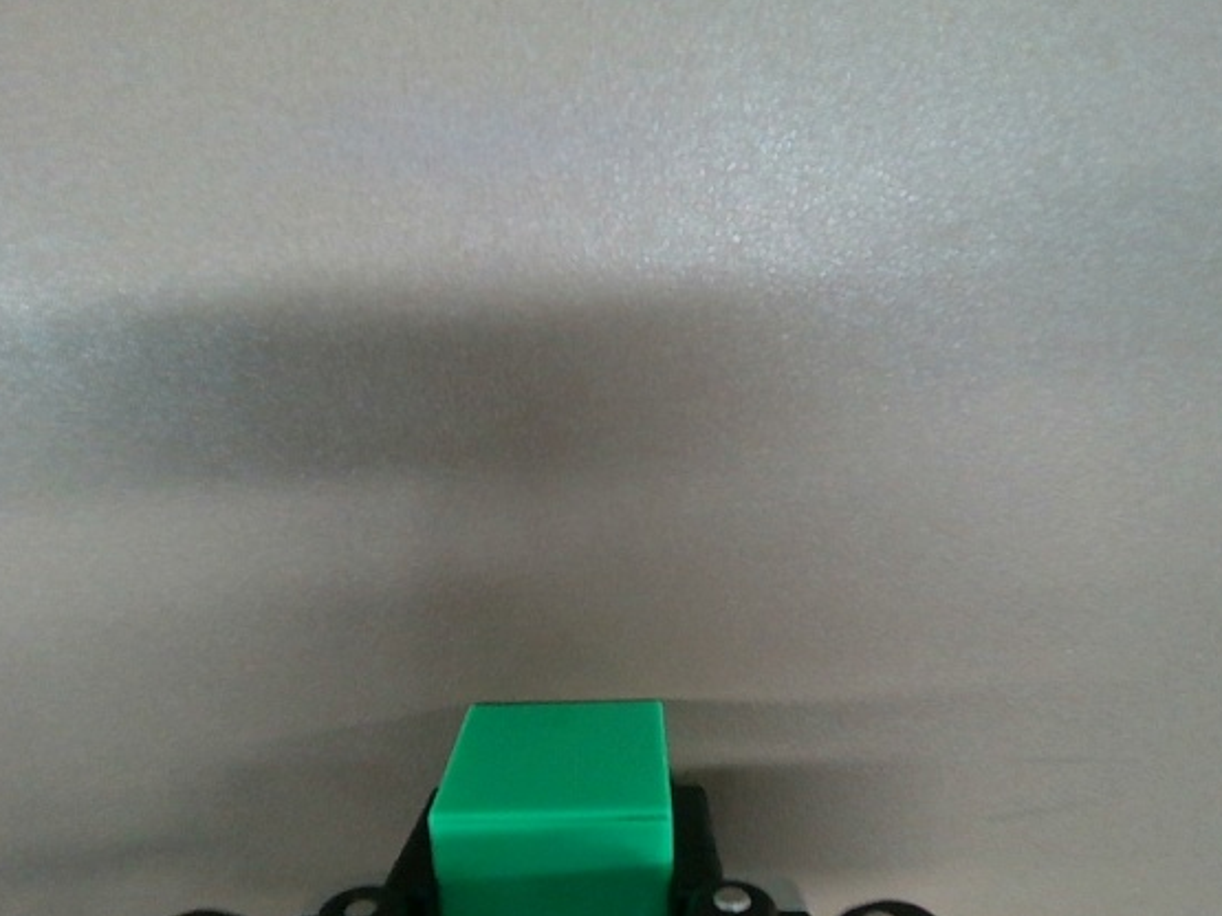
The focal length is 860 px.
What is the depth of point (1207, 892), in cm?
16.2
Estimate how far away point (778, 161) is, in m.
0.128
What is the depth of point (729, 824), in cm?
15.9
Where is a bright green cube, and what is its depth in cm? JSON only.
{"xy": [553, 809], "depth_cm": 12.4}
